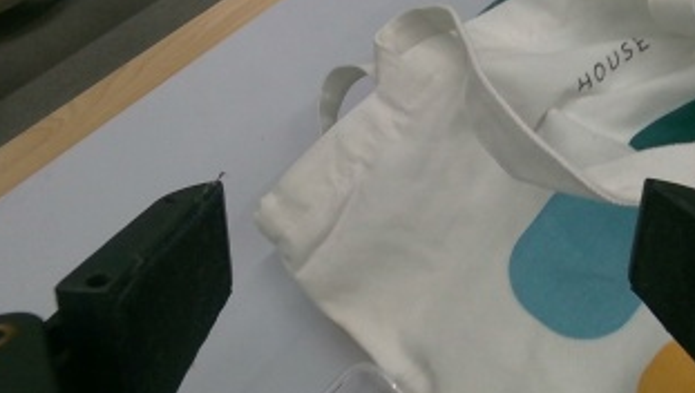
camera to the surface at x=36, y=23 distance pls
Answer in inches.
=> 60.4 inches.
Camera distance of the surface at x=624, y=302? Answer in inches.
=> 8.1 inches.
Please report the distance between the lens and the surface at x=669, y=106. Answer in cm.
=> 24.0 centimetres.
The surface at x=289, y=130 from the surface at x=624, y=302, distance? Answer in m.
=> 0.244 metres.
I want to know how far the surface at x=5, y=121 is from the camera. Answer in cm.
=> 133.3 centimetres.
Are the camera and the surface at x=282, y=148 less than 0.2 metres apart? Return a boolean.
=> False
